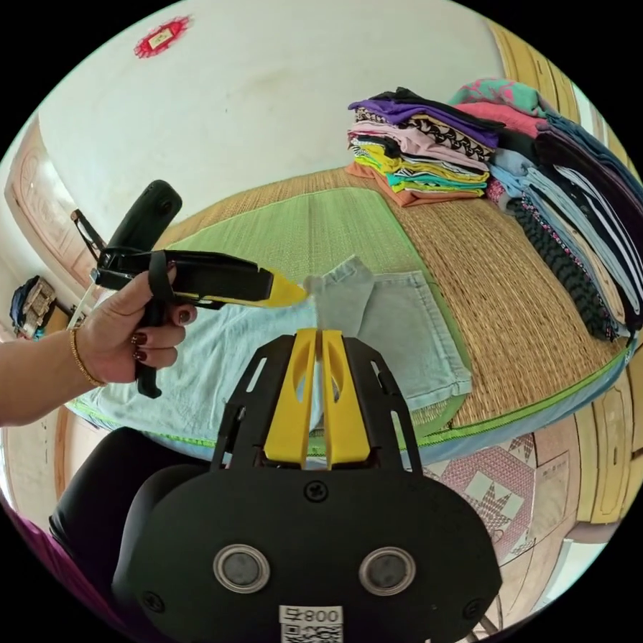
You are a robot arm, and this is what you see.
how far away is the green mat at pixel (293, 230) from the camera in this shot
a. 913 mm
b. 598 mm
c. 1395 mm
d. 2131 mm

b

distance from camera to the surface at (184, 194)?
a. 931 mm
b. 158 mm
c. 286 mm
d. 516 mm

a

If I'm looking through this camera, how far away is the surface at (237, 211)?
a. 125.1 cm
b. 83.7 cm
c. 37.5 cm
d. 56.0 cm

b

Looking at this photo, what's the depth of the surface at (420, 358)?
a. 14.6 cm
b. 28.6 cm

b

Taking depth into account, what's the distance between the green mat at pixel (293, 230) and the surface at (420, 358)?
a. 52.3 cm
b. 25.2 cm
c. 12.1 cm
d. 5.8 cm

a

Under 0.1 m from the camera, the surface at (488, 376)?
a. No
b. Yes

a

